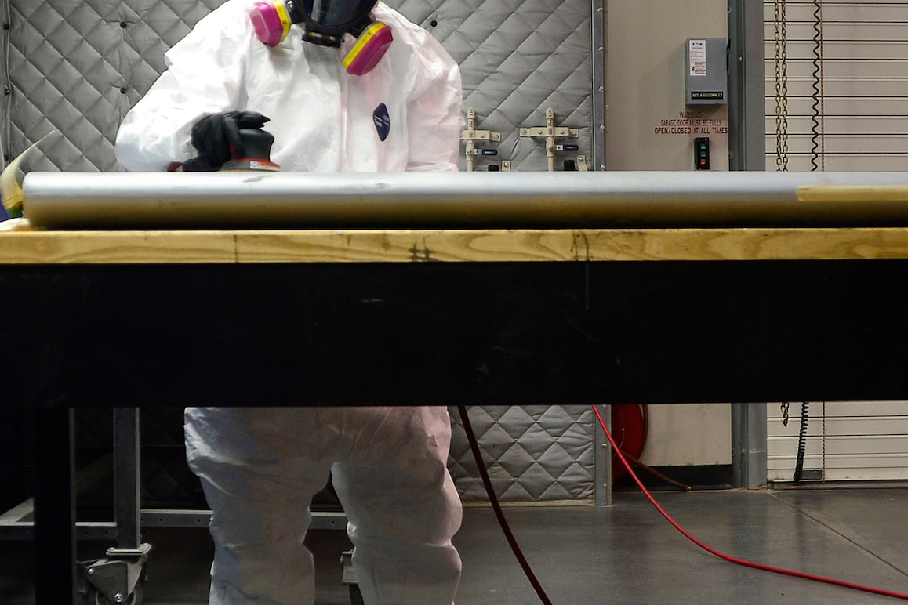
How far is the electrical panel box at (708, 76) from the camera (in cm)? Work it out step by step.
Edge pixels: (705, 38), (706, 106)
Physical size ≈ 24.5 cm
Size in the image = √((706 − 705)² + (106 − 38)²) = 68 px
Focal length ≈ 960 px
Depth = focal length × physical size / size in the image = 960 × 24.5 / 68 = 345.9 cm
